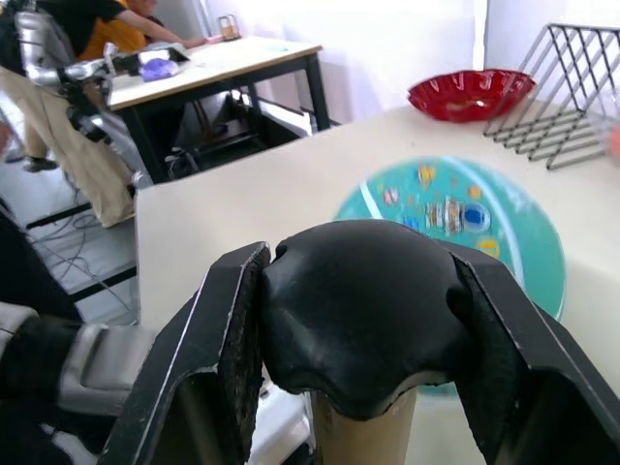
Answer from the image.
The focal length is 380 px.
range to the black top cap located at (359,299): 6.7 cm.
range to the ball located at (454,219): 21.5 cm.
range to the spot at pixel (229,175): 72.8 cm.
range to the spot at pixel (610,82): 61.6 cm.
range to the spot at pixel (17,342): 25.8 cm.
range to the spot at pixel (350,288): 6.9 cm.
